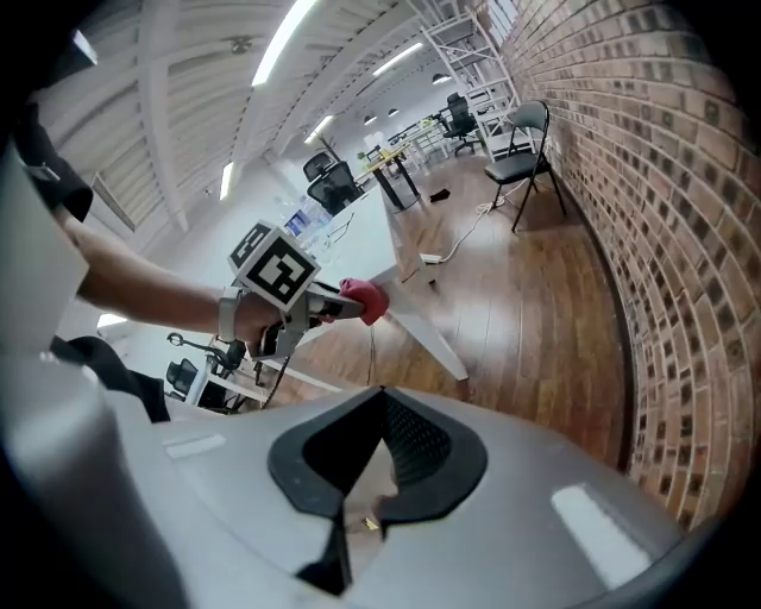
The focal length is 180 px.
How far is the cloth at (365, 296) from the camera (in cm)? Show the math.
True size ≈ 8.3 cm
Endpoints: (349, 278), (381, 315)
Apparent size = √((381 - 349)² + (315 - 278)²) = 49 px
Distance = focal length × true size / apparent size = 180 × 8.3 / 49 = 30.5 cm
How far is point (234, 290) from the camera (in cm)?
17.2
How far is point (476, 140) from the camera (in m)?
2.628
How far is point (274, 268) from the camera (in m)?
0.162
